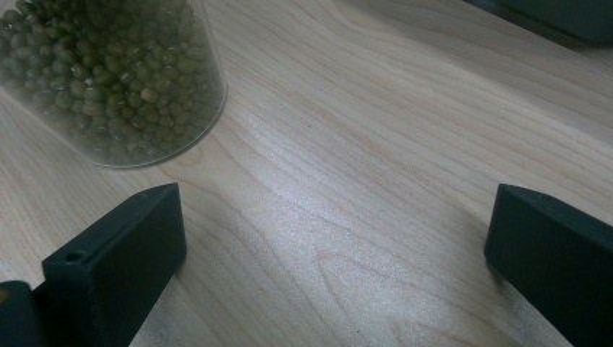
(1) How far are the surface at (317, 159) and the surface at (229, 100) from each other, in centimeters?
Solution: 4.1 cm.
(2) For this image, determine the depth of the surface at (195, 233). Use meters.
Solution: 0.094 m.
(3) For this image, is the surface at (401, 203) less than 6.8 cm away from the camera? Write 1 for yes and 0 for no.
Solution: 0
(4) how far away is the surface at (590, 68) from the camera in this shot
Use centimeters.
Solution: 12.2 cm.
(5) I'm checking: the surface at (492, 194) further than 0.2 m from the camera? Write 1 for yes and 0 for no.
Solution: 0
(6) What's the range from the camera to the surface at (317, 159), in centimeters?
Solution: 10.5 cm.
